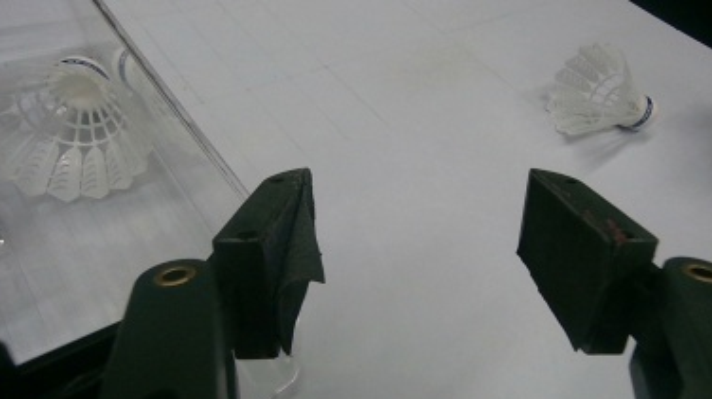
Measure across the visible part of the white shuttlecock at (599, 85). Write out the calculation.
Real size ≈ 6.0 cm
Endpoints: (595, 44), (603, 127)
Size in pixels = √((603 - 595)² + (127 - 44)²) = 83 px
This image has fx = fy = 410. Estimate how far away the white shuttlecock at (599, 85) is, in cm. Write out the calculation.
Distance = focal length × real size / size in pixels = 410 × 6.0 / 83 = 29.6 cm
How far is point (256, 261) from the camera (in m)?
0.076
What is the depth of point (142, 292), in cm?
6.9
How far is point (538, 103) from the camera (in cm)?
31.8
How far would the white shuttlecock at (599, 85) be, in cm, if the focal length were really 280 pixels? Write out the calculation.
Distance = focal length × real size / size in pixels = 280 × 6.0 / 83 = 20.2 cm
